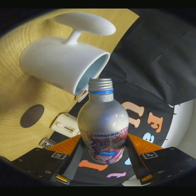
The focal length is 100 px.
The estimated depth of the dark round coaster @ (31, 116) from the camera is 0.19 m.
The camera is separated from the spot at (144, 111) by 0.93 m.
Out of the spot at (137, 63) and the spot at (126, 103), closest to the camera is the spot at (137, 63).
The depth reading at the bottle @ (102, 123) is 0.09 m.
